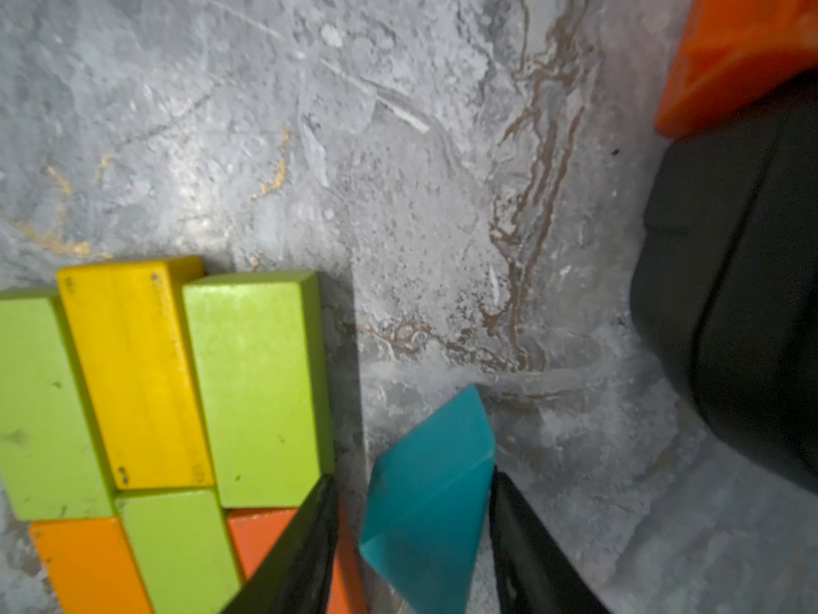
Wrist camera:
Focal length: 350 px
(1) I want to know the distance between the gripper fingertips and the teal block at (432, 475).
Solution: Approximately 1.3 cm.
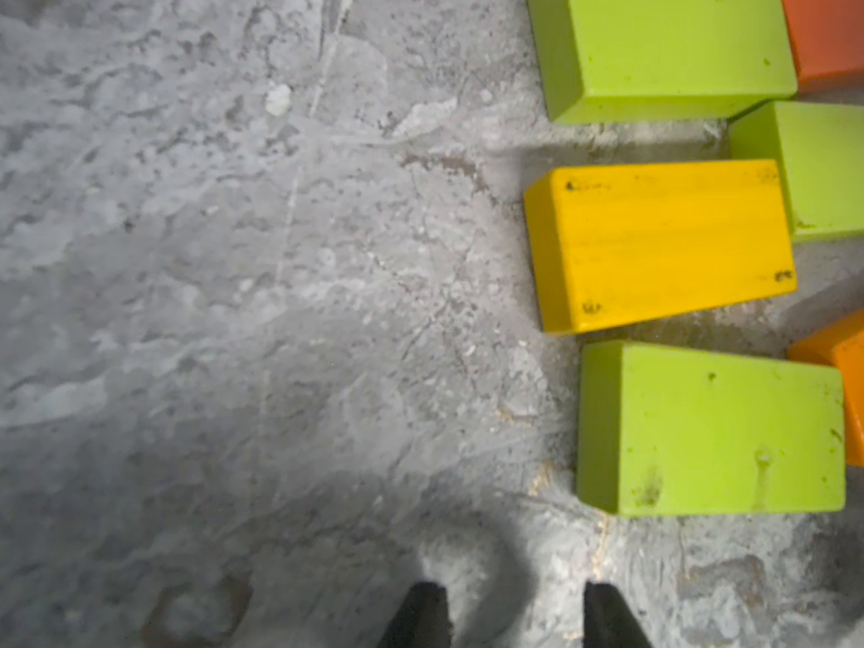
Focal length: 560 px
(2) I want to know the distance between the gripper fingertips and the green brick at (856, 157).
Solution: Approximately 12.0 cm.
